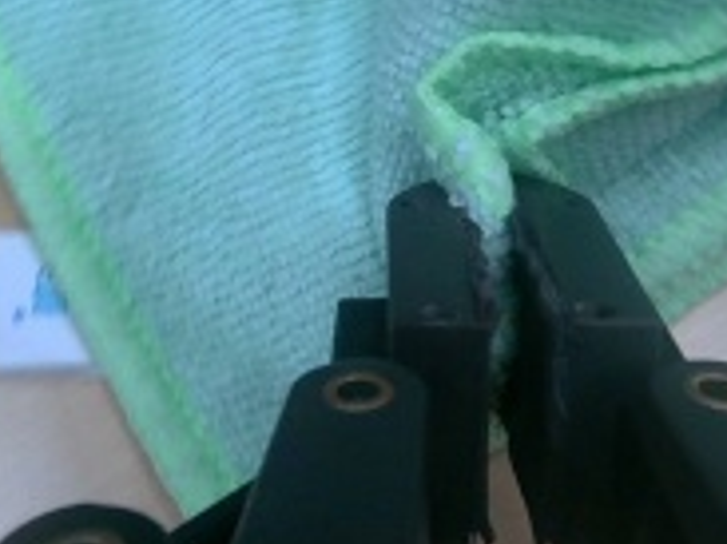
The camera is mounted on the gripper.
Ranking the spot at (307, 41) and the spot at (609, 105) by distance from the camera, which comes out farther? the spot at (307, 41)
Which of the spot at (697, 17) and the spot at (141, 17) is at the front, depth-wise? the spot at (697, 17)
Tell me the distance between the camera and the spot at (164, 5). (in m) approximately 0.127 m
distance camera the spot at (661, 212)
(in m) approximately 0.095 m
